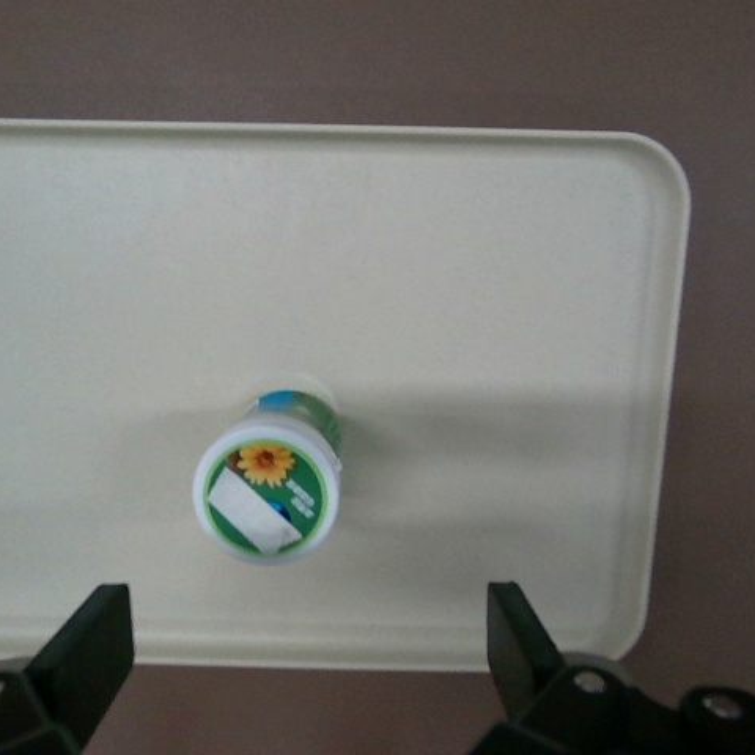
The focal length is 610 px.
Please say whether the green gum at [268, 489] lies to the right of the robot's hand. no
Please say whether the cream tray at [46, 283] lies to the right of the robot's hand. no
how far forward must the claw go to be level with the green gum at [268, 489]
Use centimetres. approximately 6.6 centimetres
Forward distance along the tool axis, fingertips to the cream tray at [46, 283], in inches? approximately 5.9 inches
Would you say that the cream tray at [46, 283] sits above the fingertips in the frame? yes
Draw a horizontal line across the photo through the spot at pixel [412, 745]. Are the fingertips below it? no
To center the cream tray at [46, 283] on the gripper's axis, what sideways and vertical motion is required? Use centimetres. left: 13.9 centimetres; up: 8.1 centimetres
